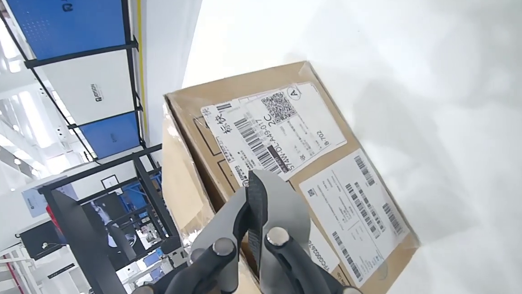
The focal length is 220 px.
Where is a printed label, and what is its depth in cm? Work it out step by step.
Pixel: (347, 196)
Endpoints: (329, 166), (384, 260)
Span in the image = sqrt((384 - 329)^2 + (260 - 166)^2) = 109 px
Physical span ≈ 10.9 cm
Depth = focal length * physical span / span in the image = 220 * 10.9 / 109 = 22.0 cm
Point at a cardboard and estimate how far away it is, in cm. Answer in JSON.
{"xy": [185, 103], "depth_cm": 17.5}
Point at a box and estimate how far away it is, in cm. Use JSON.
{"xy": [276, 120], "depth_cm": 20.7}
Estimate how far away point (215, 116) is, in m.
0.18
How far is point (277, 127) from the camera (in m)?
0.21
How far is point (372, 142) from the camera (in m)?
0.22
